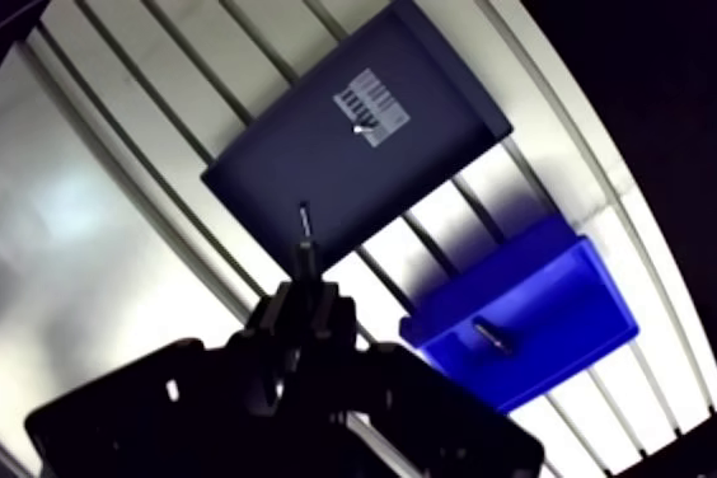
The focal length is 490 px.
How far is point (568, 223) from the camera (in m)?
0.359
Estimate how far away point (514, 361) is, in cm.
41.9
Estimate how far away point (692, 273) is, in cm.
135.9
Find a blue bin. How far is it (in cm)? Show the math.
Position in the image: (519, 324)
Edge pixels: (479, 263), (556, 383)
Size in pixels = √((556 − 479)² + (383 − 263)²) = 143 px
Physical size ≈ 11.7 cm
Distance from the camera = focal length × physical size ÷ size in pixels = 490 × 11.7 ÷ 143 = 40.1 cm
